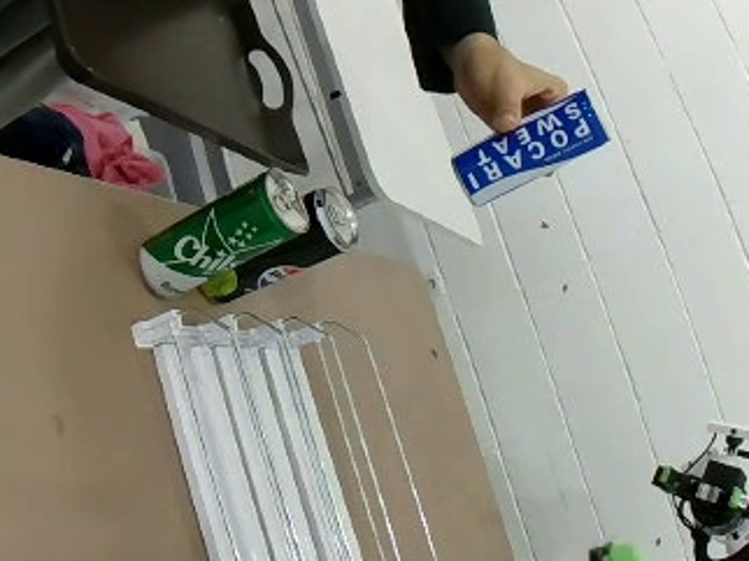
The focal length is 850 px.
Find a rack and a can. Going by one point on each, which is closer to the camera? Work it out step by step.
Rack: at (268, 445), depth ~ 69.4 cm
Can: at (264, 212), depth ~ 58.2 cm
Depths: 58.2 < 69.4
Closer to the camera: can
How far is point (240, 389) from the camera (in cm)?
68.4
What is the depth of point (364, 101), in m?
1.351
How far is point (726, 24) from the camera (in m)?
2.022
